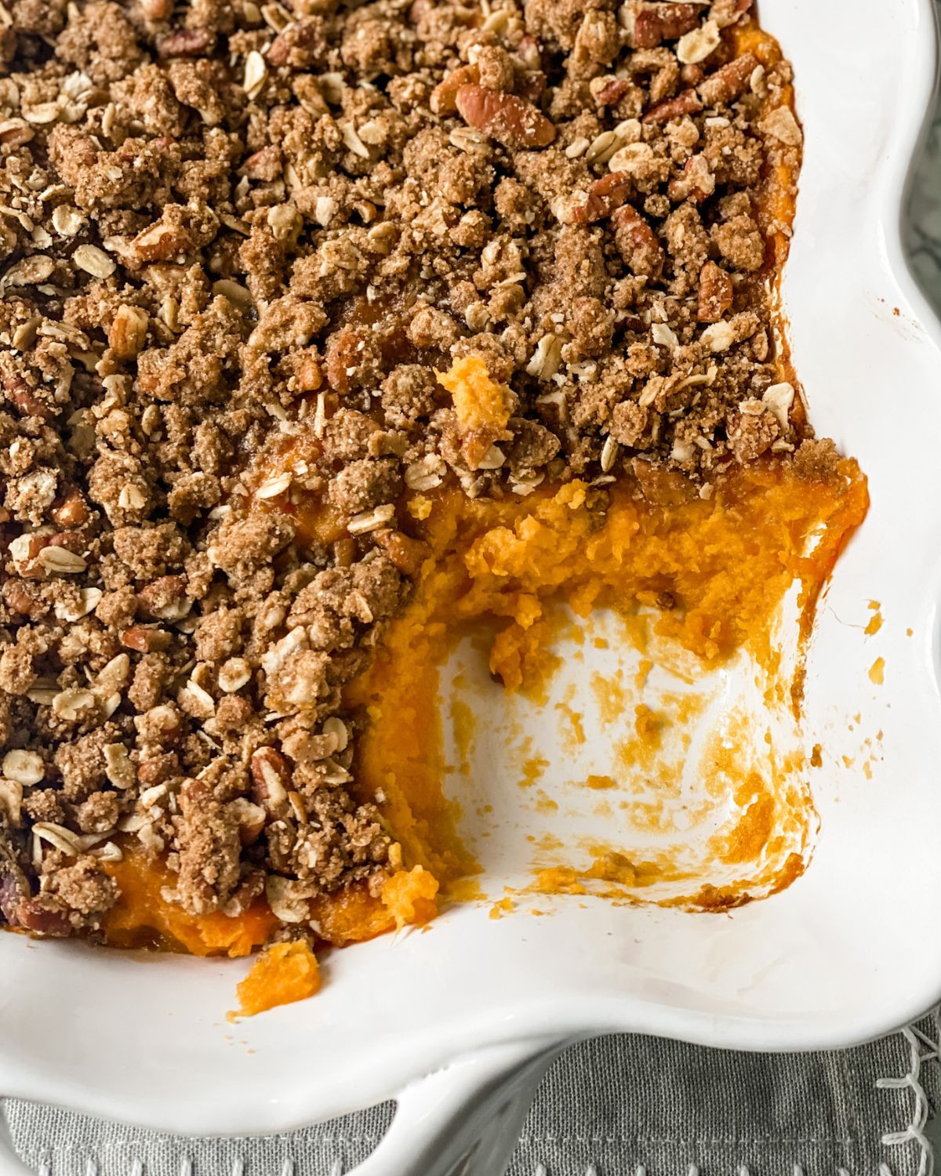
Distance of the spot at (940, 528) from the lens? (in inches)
12.7 inches
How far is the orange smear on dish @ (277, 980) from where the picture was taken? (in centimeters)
32.6 centimeters
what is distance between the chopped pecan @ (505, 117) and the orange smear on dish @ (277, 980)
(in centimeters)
18.5 centimeters
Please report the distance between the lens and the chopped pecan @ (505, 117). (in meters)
0.363 meters
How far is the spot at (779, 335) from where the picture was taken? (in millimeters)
363 millimeters
